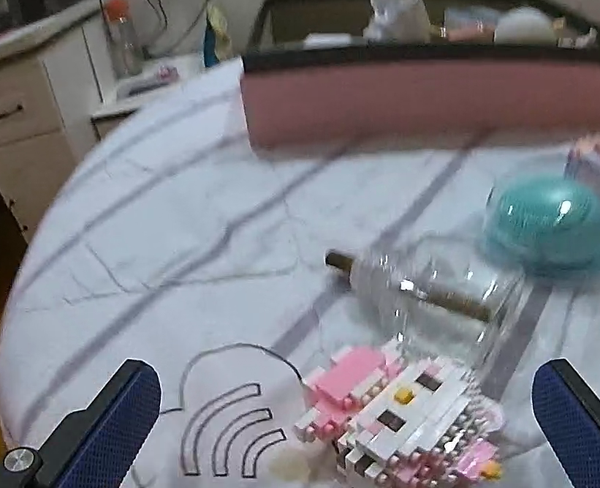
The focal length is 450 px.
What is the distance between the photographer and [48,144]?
987 mm

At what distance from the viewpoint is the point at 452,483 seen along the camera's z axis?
94 mm

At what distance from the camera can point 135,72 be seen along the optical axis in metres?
1.268

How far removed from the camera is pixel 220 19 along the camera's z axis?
1.197 metres

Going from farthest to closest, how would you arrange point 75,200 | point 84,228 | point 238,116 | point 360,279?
point 238,116, point 75,200, point 84,228, point 360,279

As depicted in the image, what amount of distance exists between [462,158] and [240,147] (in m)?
0.130

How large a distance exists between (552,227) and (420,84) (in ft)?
0.423

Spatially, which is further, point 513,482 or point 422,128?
point 422,128

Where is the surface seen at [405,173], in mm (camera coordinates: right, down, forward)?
(54, -37, 226)

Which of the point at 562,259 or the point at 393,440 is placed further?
the point at 562,259

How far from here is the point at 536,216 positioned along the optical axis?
6.09 inches

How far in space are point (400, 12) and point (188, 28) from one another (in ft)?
3.855

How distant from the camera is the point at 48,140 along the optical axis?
0.979 m

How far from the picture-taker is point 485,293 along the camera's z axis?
0.157 meters

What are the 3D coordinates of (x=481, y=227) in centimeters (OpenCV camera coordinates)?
(7.9, -0.7, 18.7)

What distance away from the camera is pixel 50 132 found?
0.965 meters

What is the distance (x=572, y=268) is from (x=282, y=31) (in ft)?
1.208

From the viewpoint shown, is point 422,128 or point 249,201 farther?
point 422,128

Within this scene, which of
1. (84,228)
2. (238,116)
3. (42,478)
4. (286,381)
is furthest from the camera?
(238,116)

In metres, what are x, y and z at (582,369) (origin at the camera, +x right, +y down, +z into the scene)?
(0.093, 0.043, 0.125)

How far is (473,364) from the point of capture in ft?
0.442

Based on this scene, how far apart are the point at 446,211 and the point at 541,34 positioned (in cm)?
15.1

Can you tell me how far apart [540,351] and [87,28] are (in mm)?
1315
